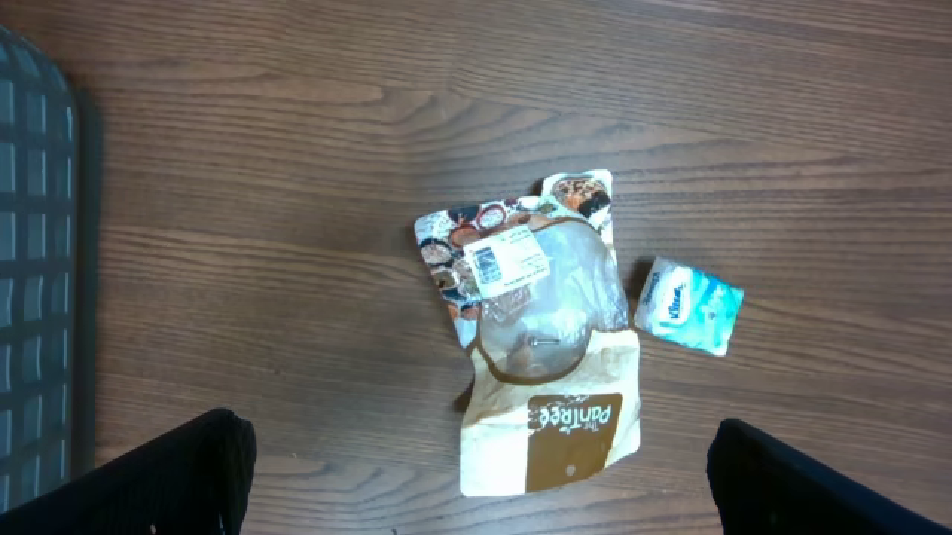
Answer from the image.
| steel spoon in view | No. |
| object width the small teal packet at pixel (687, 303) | 7.3 centimetres. |
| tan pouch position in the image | (558, 424) |
